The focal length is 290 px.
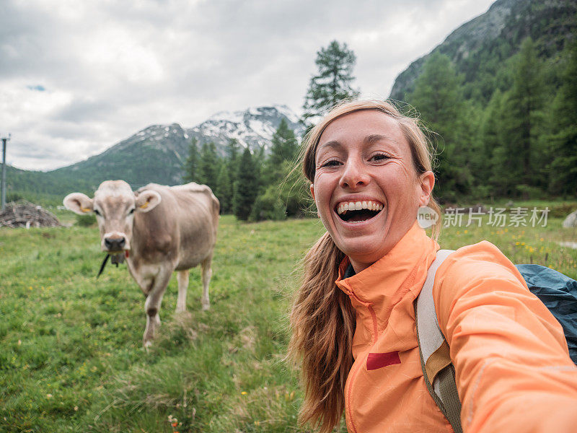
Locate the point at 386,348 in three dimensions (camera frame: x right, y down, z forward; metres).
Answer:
(0.40, 0.54, 1.17)

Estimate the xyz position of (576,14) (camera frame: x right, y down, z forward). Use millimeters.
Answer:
(24379, -17056, 24188)

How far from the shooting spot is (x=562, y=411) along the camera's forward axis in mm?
510

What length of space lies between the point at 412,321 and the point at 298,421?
1395 mm

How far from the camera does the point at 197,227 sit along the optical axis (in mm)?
6102

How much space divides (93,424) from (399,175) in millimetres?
3670

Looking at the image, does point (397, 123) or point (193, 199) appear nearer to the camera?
point (397, 123)

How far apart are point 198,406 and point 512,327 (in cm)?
301

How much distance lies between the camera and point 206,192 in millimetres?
7609

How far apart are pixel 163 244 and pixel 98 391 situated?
84.0 inches

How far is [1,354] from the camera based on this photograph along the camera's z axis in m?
4.11

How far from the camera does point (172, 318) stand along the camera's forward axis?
531 cm

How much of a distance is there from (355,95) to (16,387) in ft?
16.7

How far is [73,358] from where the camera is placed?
424 centimetres

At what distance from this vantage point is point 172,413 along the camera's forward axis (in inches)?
110

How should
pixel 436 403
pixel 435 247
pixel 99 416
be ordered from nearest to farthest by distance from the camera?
1. pixel 436 403
2. pixel 435 247
3. pixel 99 416

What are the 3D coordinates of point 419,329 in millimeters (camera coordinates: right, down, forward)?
(486, 419, 1061)

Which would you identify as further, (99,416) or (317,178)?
(99,416)

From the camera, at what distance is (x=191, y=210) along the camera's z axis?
20.3ft

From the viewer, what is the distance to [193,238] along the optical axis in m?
5.90

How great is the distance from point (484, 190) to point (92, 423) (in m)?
29.8

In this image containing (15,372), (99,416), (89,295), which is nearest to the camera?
(99,416)

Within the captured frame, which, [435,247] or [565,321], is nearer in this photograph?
[565,321]
